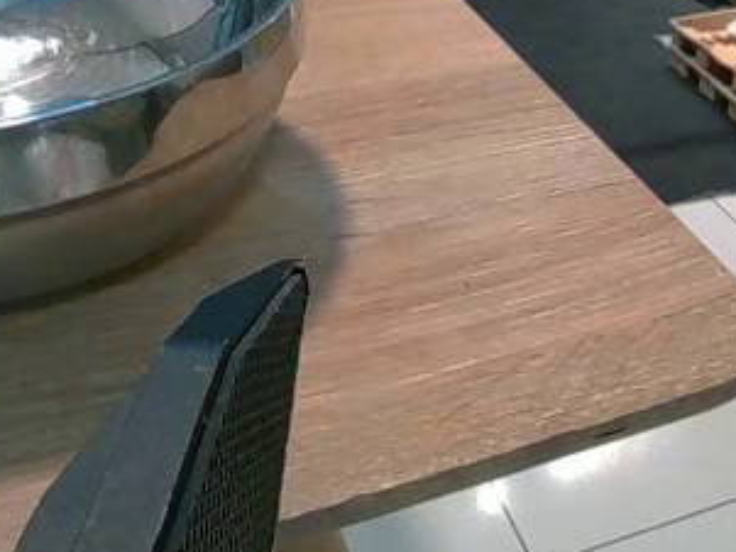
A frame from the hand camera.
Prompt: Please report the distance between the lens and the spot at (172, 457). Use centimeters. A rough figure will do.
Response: Looks like 8cm.

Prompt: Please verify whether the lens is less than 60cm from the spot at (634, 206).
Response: yep

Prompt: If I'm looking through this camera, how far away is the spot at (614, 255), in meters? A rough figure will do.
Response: Roughly 0.27m from the viewpoint.

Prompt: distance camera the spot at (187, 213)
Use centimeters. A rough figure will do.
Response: Close to 25cm.

